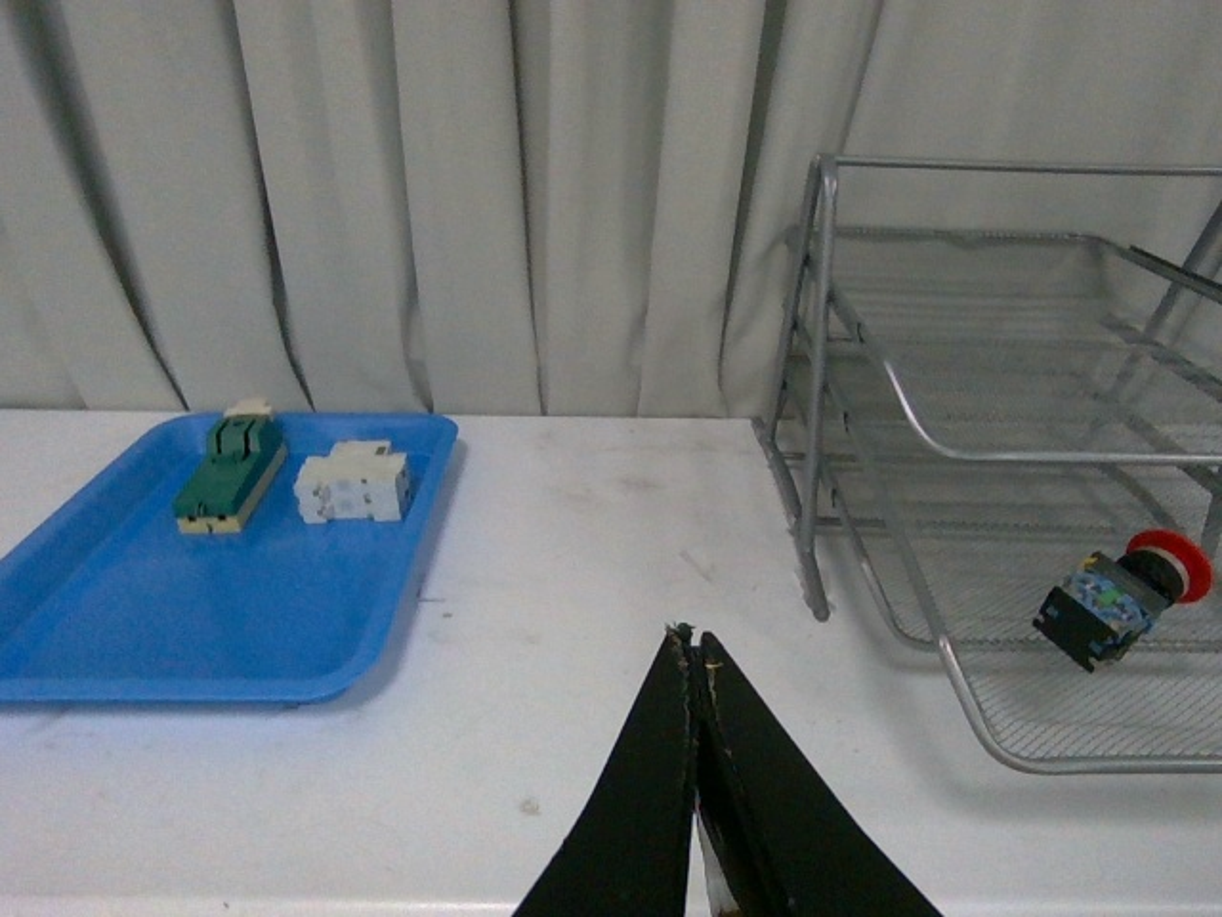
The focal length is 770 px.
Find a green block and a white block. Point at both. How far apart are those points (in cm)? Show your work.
Green block: at (230, 476), depth ≈ 57.6 cm
White block: at (350, 484), depth ≈ 55.7 cm
Offset in the image plane ≈ 9.9 cm
Depth offset = 57.6 - 55.7 = 1.9 cm
Total distance = √(offset in the image plane² + depth offset²) = √(9.9² + 1.9²) = 10.1 cm
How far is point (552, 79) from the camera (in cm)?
55.3
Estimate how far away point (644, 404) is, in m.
0.719
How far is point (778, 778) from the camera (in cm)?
7.2
